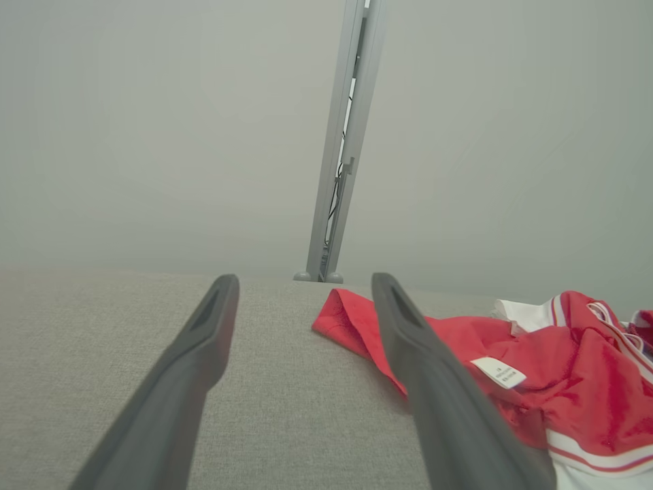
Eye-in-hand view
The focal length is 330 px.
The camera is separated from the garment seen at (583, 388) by 26.4 centimeters.
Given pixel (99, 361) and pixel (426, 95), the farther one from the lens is pixel (426, 95).
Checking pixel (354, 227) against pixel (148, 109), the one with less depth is pixel (148, 109).
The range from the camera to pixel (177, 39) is 53.9 centimeters.
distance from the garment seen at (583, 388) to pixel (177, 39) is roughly 69.2 centimeters
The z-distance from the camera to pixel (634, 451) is 22.7 centimeters.
